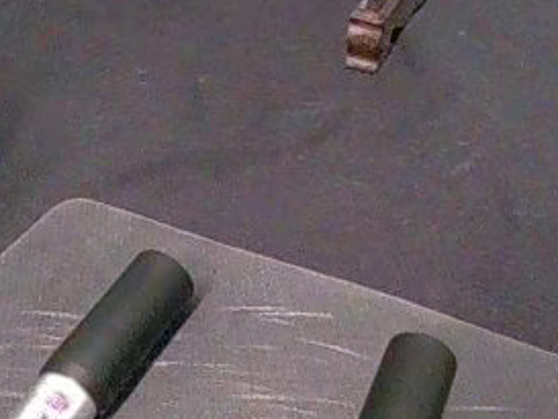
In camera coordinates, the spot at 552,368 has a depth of 21.1 cm.
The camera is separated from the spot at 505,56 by 33.2 cm.
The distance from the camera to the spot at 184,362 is 21.7 cm.
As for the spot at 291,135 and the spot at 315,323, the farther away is the spot at 291,135.
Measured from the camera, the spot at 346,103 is 30.9 cm away.
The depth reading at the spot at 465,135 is 29.2 cm.
